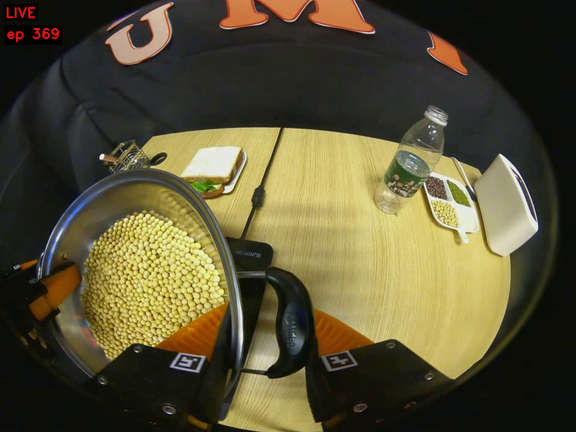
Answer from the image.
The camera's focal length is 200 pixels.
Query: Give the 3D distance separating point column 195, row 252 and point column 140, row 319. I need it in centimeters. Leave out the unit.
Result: 10.0
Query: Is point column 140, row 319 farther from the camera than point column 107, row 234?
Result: No.
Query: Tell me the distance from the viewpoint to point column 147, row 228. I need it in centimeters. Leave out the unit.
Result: 16.1
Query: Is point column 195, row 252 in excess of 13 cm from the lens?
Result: Yes.
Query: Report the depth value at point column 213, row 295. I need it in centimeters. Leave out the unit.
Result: 13.9
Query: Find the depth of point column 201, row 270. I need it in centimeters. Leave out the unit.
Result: 15.0
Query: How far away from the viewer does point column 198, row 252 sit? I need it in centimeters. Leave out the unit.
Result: 15.7
